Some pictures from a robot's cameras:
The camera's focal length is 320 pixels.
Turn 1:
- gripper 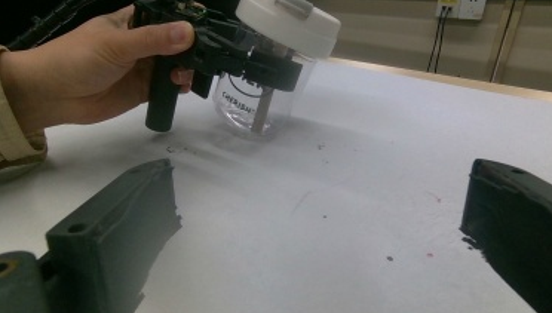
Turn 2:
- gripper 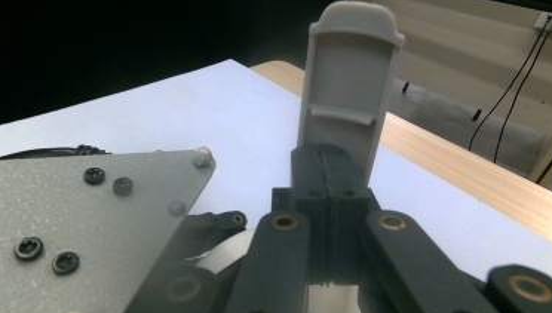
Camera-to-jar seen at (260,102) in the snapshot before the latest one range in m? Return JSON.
{"answer_m": 0.258}
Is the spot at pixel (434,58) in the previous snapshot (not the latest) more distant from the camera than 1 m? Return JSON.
{"answer": true}
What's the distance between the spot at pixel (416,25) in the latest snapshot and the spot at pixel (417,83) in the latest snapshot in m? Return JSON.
{"answer_m": 0.247}
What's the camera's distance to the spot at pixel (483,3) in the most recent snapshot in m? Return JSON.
{"answer_m": 1.083}
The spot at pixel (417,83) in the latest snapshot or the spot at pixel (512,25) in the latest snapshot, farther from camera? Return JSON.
{"answer": "spot at pixel (417,83) in the latest snapshot"}
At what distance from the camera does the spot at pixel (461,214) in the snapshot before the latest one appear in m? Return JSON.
{"answer_m": 0.199}
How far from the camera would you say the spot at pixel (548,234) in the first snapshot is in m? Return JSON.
{"answer_m": 0.065}
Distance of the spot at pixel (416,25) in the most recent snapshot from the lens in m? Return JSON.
{"answer_m": 1.268}
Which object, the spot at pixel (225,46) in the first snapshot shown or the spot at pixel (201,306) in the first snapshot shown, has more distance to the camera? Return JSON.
{"answer": "spot at pixel (225,46) in the first snapshot shown"}
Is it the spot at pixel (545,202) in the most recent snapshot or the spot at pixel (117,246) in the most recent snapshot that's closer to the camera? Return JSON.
{"answer": "spot at pixel (117,246) in the most recent snapshot"}
